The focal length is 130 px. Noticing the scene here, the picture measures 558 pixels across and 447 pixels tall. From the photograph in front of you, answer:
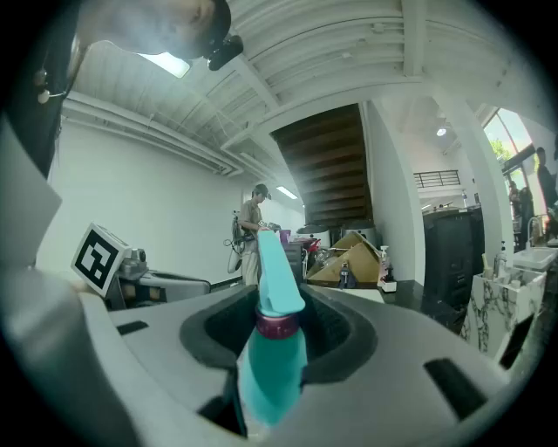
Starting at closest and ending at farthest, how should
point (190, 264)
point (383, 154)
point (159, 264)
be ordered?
point (383, 154)
point (159, 264)
point (190, 264)

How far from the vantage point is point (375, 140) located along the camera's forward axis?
1.35 metres

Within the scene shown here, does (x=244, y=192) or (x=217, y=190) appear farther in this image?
(x=244, y=192)

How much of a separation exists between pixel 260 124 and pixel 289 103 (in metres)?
0.45

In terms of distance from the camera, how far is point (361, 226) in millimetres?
1659

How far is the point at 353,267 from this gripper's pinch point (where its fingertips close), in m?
0.93

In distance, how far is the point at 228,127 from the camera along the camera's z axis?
1699mm

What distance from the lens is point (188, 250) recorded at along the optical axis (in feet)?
5.97

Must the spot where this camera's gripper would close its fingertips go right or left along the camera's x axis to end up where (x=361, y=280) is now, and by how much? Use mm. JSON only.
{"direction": "right", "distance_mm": 586}

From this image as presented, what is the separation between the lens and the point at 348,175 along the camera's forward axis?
2032mm

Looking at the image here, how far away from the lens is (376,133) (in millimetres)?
1226

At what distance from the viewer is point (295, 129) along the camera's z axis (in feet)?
5.47

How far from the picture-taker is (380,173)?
4.866ft

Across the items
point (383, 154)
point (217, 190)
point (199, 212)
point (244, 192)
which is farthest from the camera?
point (244, 192)

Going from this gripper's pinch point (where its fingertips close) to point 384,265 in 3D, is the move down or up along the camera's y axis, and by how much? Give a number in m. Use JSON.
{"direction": "down", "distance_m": 0.218}

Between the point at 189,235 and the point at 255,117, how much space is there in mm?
2027

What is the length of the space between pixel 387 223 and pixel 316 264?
1.22 meters

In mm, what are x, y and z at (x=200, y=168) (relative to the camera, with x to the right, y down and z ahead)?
(-1403, -941, 2082)

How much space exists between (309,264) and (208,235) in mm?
1796

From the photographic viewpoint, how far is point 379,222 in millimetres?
1898

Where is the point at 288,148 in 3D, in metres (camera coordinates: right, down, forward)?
(0.148, -1.156, 1.949)

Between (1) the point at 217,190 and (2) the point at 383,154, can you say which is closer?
(2) the point at 383,154

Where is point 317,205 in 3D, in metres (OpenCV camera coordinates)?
(0.832, -0.334, 2.743)

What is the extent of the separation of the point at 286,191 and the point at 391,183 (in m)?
2.61

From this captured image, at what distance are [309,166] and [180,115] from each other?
6.927 feet

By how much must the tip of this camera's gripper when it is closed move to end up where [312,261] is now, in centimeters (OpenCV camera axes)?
(33.1, 33.5, 111.1)

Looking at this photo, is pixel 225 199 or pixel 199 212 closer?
pixel 199 212
